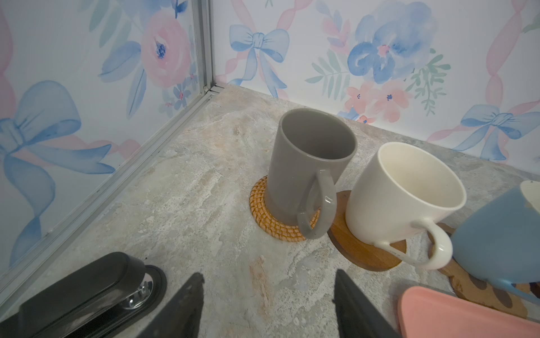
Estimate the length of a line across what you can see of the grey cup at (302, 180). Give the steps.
Physical size ≈ 13.0 cm
Opposite edges: (288, 225), (325, 113)
Apparent size = √((325 - 288)² + (225 - 113)²) = 118 px
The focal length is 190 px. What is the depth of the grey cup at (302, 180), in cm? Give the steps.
Distance from the camera = focal length · physical size / apparent size = 190 · 13.0 / 118 = 20.9 cm
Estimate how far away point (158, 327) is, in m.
0.064
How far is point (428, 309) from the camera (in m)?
0.205
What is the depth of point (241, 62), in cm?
46.5
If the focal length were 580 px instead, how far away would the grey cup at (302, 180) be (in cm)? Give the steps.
Distance from the camera = focal length · physical size / apparent size = 580 · 13.0 / 118 = 63.9 cm
